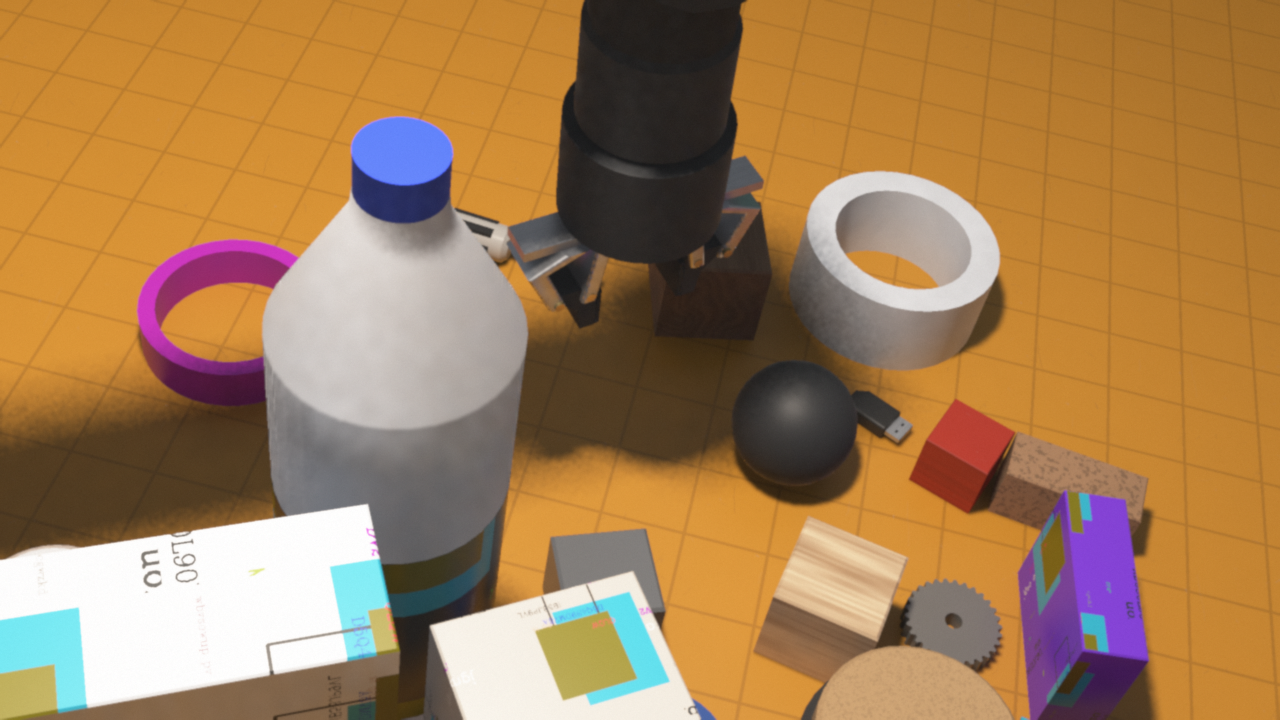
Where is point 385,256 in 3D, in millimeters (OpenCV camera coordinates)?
(-77, -32, 485)

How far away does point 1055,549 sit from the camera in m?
0.738

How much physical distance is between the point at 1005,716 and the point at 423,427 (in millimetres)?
264

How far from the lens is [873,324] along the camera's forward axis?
846mm

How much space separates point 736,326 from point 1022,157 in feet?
0.862

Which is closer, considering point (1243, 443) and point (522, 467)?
point (522, 467)

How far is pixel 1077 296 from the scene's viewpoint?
92.8cm

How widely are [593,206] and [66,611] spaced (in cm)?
26.4

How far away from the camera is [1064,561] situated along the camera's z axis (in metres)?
0.723

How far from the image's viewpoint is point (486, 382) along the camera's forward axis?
0.515 metres

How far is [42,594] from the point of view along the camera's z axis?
0.472m

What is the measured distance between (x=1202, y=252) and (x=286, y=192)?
1.793ft

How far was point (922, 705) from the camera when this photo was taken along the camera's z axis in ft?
2.017

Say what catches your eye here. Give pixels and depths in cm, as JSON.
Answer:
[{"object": "bottle", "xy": [400, 385], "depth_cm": 50.0}, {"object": "box", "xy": [1052, 472], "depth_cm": 79.3}]

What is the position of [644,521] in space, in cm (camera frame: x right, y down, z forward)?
(0.2, 7.9, 78.1)

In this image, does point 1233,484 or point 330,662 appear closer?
point 330,662

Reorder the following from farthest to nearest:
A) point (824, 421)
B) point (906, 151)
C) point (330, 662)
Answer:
point (906, 151) > point (824, 421) > point (330, 662)

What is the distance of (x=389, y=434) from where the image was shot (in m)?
0.507
